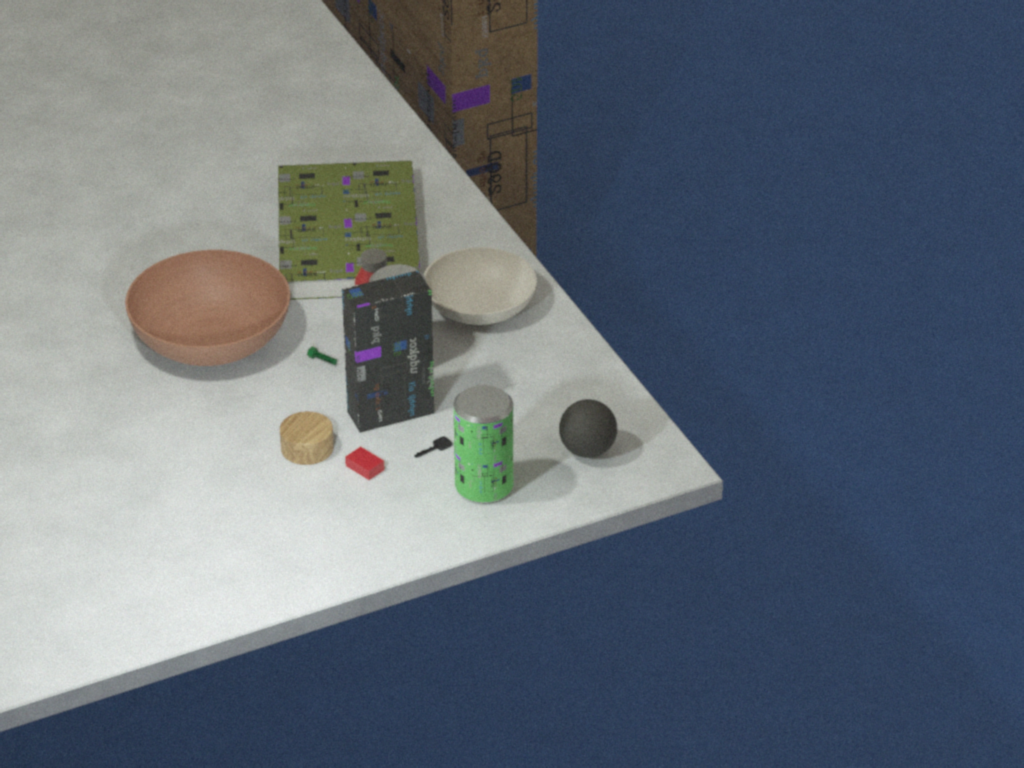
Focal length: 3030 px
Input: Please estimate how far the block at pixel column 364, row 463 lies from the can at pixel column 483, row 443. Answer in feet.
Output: 0.5
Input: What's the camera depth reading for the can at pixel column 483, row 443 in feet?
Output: 10.9
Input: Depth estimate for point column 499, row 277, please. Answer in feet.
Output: 12.1
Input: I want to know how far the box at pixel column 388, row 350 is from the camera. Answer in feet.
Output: 11.2
